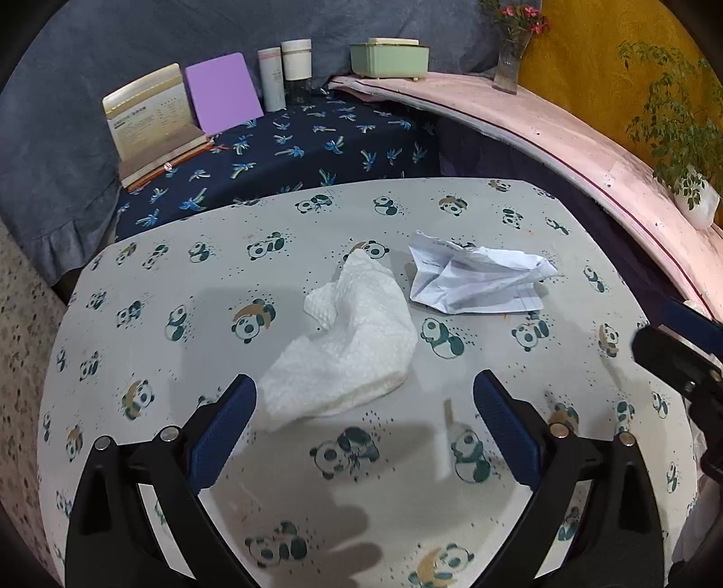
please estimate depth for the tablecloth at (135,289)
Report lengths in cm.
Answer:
It's roughly 21.1 cm from the lens.
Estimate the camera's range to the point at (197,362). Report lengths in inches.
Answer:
About 6.6 in from the camera.
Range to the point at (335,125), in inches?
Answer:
Roughly 20.0 in.
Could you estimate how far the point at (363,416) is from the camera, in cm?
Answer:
That's 14.8 cm.
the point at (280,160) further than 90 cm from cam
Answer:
Nope.
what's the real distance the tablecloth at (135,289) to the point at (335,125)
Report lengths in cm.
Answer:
Somewhere around 49.1 cm.
